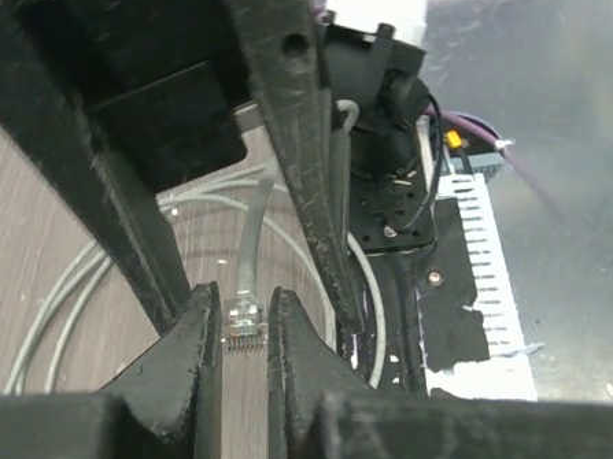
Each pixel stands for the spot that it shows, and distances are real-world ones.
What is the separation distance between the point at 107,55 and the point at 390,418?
0.15 m

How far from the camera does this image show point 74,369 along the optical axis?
0.48 meters

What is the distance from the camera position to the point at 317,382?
8.6cm

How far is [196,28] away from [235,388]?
1.096ft

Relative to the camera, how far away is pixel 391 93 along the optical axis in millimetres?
430

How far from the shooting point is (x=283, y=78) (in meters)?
0.16

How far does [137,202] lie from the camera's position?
0.570 feet

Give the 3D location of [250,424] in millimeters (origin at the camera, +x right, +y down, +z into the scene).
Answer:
(-42, 142, 431)

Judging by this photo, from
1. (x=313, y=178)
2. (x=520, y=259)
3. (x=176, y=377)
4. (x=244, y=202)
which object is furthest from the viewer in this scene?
(x=244, y=202)

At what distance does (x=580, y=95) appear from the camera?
56.1cm

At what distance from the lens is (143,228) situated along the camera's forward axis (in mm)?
169

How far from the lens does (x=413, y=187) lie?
1.695 feet

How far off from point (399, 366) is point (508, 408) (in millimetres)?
418

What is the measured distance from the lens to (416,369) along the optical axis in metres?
0.44

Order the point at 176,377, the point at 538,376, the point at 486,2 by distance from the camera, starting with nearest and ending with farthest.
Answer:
the point at 176,377 → the point at 538,376 → the point at 486,2

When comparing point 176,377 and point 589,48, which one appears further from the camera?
point 589,48

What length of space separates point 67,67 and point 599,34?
1.897 ft

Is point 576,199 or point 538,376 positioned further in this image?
point 576,199

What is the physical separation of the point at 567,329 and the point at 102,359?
1.177ft

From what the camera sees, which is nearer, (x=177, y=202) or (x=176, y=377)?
(x=176, y=377)

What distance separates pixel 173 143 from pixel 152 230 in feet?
0.11

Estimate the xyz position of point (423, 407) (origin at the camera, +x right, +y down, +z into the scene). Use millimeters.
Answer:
(7, 10, 35)

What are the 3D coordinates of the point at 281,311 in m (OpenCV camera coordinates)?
(-0.005, 0.017, 0.121)
